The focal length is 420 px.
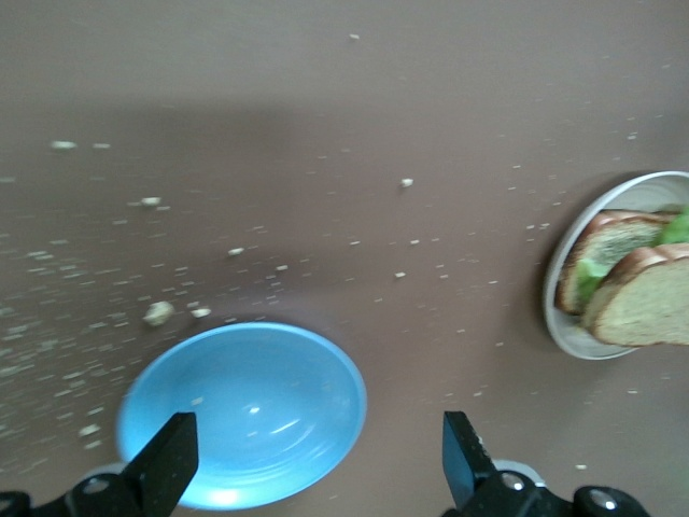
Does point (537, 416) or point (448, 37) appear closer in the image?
point (448, 37)

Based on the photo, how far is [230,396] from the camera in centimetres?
35.3

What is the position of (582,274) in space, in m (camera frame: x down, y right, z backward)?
(0.010, 0.210, -0.372)

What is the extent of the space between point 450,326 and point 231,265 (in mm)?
209

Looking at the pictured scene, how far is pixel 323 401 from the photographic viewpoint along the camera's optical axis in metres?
0.38

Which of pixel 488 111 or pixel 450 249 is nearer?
pixel 488 111

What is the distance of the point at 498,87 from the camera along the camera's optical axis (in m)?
0.31

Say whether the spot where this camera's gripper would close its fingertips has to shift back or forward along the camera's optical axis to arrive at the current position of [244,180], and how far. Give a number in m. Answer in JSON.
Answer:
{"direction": "forward", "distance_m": 0.126}

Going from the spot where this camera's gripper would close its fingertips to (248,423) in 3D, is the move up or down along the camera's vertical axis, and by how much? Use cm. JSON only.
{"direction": "down", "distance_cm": 8.1}

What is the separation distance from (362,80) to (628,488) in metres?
0.69

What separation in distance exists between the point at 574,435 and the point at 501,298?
0.854 ft

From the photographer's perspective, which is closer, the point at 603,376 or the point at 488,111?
the point at 488,111

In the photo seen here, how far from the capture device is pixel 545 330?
0.43 meters

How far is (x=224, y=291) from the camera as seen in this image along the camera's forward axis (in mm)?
319

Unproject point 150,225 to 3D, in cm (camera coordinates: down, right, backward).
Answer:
(-2.6, -13.6, -28.5)

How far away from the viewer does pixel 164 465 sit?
0.12 meters

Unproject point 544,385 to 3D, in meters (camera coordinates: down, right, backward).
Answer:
(0.137, 0.220, -0.466)

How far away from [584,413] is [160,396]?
0.48 meters

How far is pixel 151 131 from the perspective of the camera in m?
0.26

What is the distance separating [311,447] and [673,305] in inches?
13.83

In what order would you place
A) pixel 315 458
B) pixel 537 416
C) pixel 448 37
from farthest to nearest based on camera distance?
pixel 537 416 > pixel 315 458 > pixel 448 37

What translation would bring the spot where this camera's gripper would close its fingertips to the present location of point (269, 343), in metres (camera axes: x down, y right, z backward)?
(0.002, -0.053, -0.170)

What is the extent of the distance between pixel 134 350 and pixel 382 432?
25.1 cm

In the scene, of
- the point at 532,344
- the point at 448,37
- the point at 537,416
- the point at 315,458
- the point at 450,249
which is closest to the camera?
the point at 448,37

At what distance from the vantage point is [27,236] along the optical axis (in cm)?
26.8

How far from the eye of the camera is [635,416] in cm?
53.9

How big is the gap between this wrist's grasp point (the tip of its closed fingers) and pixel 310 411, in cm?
22.9
